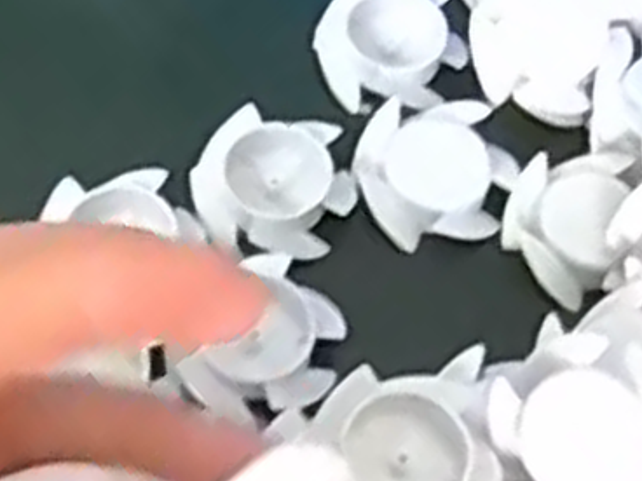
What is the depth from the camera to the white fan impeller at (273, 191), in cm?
33.3
